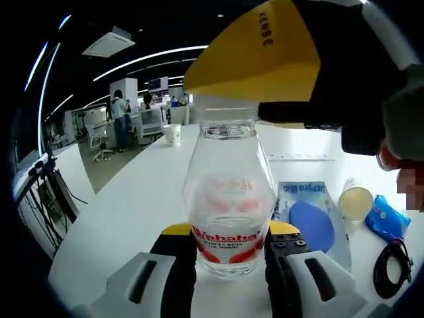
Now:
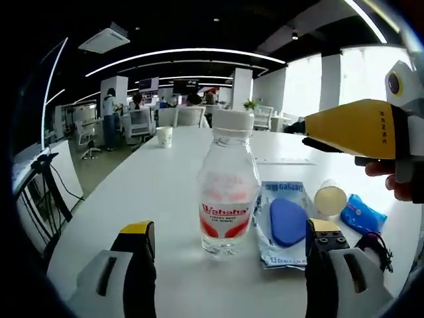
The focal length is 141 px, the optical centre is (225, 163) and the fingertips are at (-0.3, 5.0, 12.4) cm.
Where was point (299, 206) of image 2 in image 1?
[321, 210]
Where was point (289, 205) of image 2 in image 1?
[310, 209]
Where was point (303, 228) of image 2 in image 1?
[326, 237]
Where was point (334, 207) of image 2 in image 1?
[359, 211]
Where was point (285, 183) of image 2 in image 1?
[306, 184]
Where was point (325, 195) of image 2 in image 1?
[350, 197]
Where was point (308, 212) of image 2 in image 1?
[332, 217]
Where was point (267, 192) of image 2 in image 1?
[285, 195]
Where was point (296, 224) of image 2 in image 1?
[320, 233]
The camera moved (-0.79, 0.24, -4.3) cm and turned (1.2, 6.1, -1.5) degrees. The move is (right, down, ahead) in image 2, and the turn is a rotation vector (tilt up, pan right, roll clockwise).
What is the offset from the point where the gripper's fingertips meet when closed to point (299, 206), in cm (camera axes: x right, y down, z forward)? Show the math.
Match in image 1: (321, 210)
Lens distortion: too large to triangulate
Depth by eye ~ 24.2 cm
Right of the camera ~ 14.6 cm
Down from the camera ~ 8.4 cm
Offset = (right, down, depth) - fingertips = (14.6, 8.4, 24.2) - (-0.3, 5.0, 12.4) = (14.9, 3.4, 11.8) cm
If I closed now, would that point be between the fingertips? no
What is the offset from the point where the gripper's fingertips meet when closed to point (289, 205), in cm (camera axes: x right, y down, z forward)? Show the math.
Match in image 1: (310, 209)
Lens distortion: too large to triangulate
Depth by eye ~ 24.7 cm
Right of the camera ~ 12.5 cm
Down from the camera ~ 8.1 cm
Offset = (right, down, depth) - fingertips = (12.5, 8.1, 24.7) - (-0.3, 5.0, 12.4) = (12.8, 3.1, 12.3) cm
If I closed now, would that point be between the fingertips? no
